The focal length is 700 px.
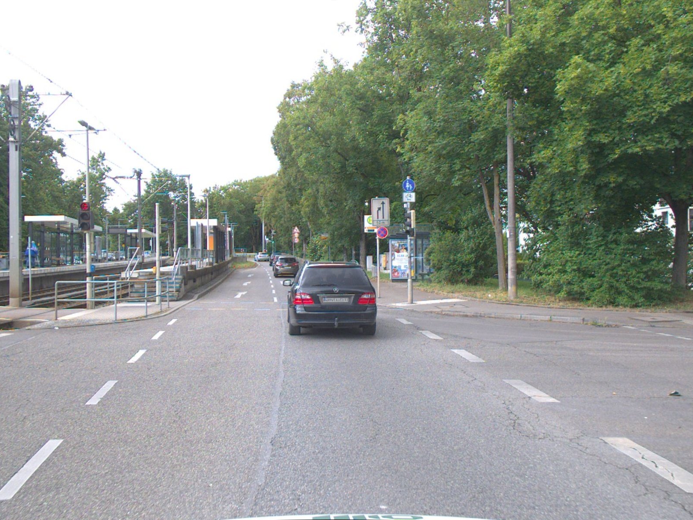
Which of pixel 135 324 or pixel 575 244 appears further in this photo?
pixel 575 244

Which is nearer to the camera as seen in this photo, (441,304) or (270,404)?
(270,404)

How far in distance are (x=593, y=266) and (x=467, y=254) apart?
28.8 feet

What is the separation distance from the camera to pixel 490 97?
68.1 feet

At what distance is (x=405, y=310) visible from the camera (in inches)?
833

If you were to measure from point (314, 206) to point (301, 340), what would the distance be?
3917cm

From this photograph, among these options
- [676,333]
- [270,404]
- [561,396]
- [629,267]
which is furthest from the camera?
[629,267]

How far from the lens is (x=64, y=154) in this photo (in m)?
71.2

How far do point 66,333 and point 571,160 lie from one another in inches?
531

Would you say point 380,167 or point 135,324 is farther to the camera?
point 380,167

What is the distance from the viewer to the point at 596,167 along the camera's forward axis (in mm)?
19675

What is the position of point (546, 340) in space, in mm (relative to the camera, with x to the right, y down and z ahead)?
(3870, 1488, 13638)

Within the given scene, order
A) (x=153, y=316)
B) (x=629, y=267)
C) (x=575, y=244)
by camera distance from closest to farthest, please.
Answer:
(x=153, y=316) < (x=629, y=267) < (x=575, y=244)

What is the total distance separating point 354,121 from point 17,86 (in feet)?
77.7

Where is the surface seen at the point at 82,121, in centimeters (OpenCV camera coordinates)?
(-758, -380, 1986)

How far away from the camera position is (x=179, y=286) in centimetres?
2591

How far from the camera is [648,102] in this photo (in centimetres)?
1725

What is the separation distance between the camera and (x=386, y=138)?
1455 inches

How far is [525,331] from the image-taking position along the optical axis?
15291 millimetres

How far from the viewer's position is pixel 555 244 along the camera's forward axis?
73.3ft

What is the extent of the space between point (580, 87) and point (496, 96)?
3232 mm

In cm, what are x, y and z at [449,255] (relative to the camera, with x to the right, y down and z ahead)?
(434, -16, 2964)

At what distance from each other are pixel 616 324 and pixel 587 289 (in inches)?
160
